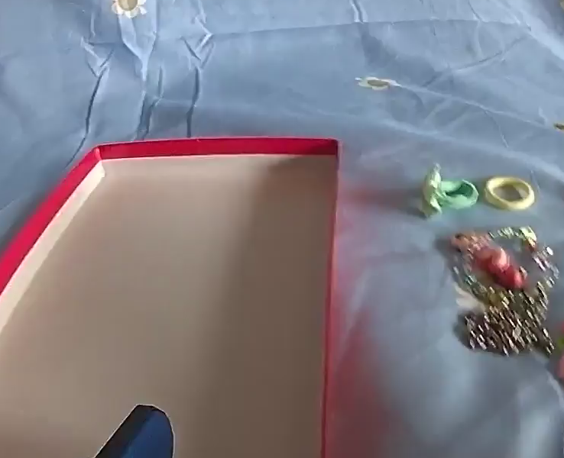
### how much farther is the spot at pixel (85, 88) compared to the spot at pixel (157, 209)
In metres, please.
0.187 m.

### Need depth of the spot at pixel (449, 390) from the camera. In metres, please.
0.195 m.

### Now find how far the spot at pixel (212, 66) is from the spot at pixel (484, 8). In metres, please.
0.357 m.

### How far apart are the spot at pixel (157, 209) and the spot at pixel (8, 262) in real space, point to point? In metres, please.
0.119 m.

### The spot at pixel (484, 8) is less than 0.31 m from camera, true?
No.

### what is distance between the spot at pixel (163, 269) and the spot at pixel (449, 390)
In metres, please.
0.187 m.

### Depth estimate for the spot at pixel (163, 269), please. In metres, please.
0.294 m.

